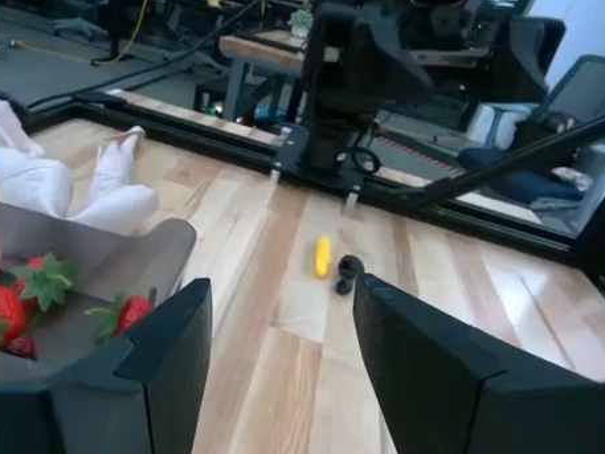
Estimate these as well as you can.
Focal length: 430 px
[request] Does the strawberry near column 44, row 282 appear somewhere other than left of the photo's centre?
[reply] no
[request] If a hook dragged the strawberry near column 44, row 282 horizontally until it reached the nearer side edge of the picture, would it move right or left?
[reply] left
